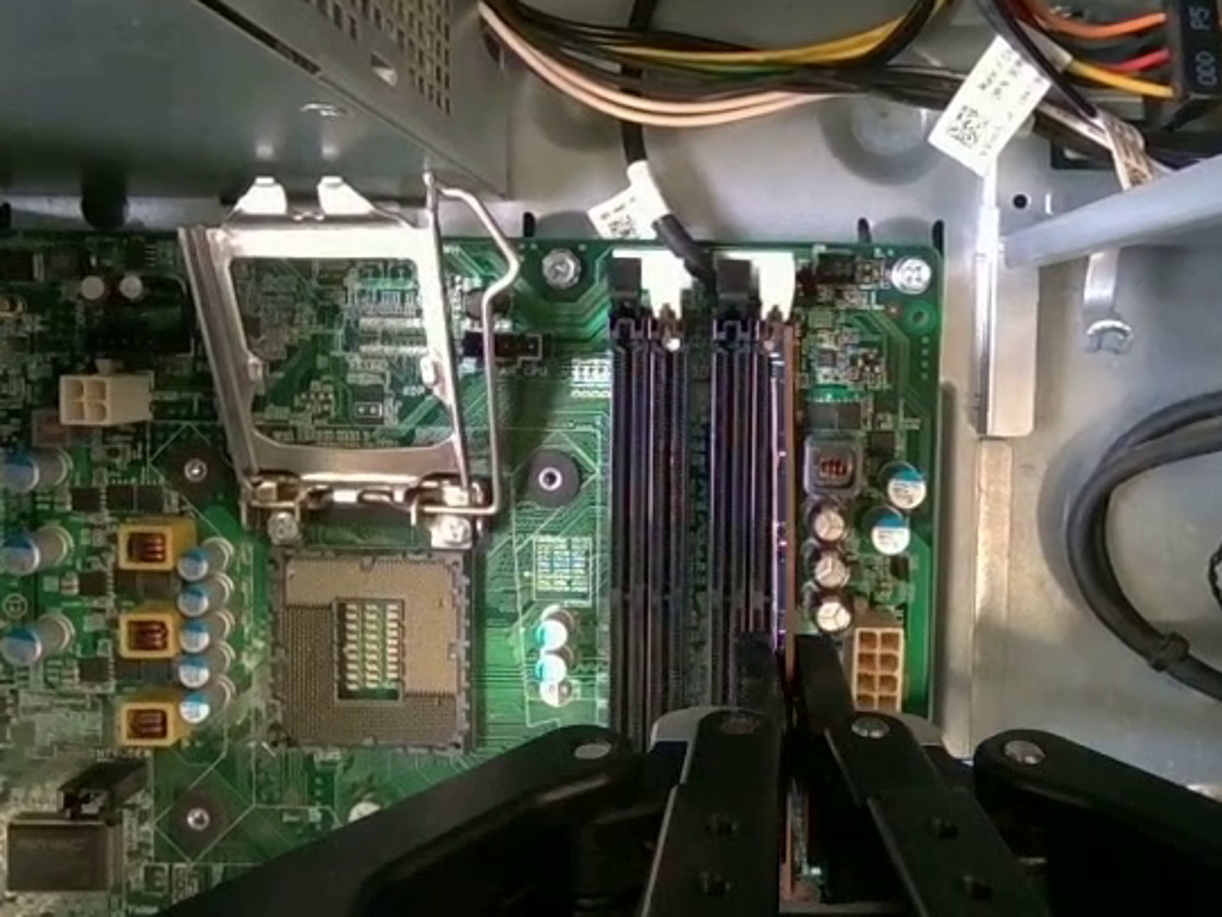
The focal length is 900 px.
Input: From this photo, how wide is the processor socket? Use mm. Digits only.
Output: 40
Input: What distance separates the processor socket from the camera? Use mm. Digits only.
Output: 187
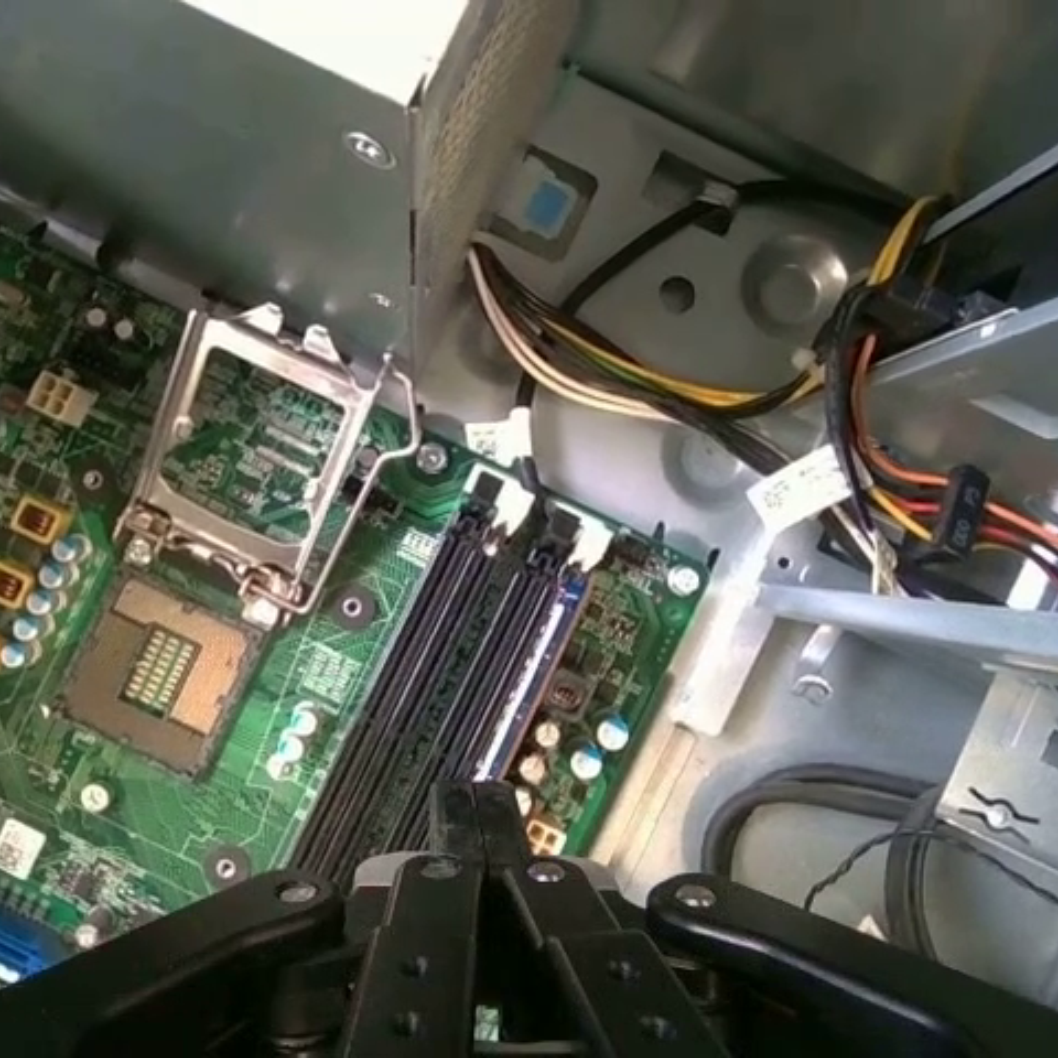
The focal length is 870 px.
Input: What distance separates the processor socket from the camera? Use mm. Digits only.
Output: 223
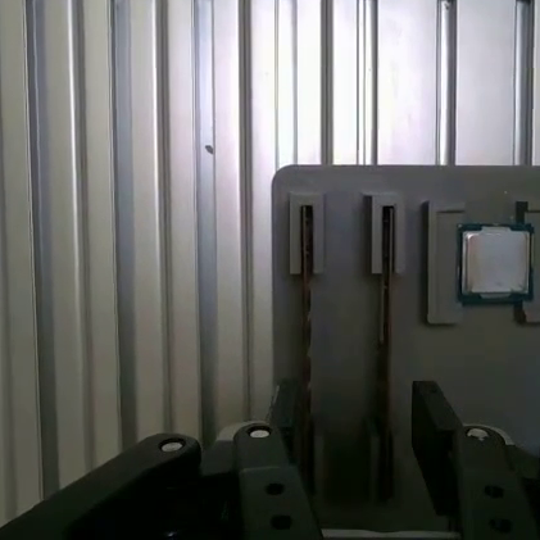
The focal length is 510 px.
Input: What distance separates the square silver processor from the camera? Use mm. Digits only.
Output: 239
